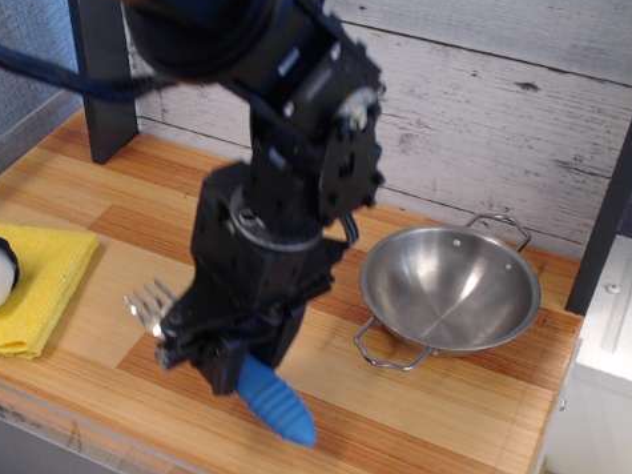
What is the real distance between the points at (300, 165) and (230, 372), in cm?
11.8
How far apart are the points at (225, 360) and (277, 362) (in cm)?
5.3
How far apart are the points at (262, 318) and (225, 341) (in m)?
0.031
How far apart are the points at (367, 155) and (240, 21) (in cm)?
11.1
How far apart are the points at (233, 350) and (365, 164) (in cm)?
10.8
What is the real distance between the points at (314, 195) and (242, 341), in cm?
8.5
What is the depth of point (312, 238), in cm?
32.8
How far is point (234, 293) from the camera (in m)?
0.360
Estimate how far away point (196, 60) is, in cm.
21.2
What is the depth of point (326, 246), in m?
0.393
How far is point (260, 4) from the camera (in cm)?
20.3
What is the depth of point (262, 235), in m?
0.323
